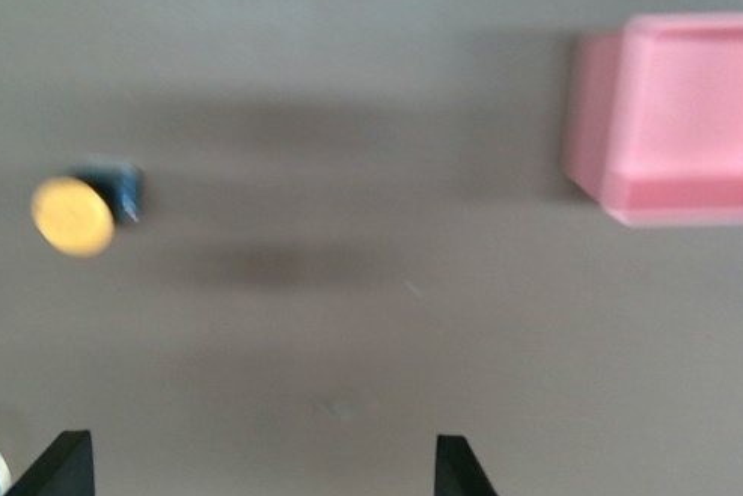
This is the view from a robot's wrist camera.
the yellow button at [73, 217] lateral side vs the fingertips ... left
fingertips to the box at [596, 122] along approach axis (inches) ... 8.2
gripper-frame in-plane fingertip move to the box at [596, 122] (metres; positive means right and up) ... +0.191, +0.107
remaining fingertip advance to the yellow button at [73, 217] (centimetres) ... 15.3
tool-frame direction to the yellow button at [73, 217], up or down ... up
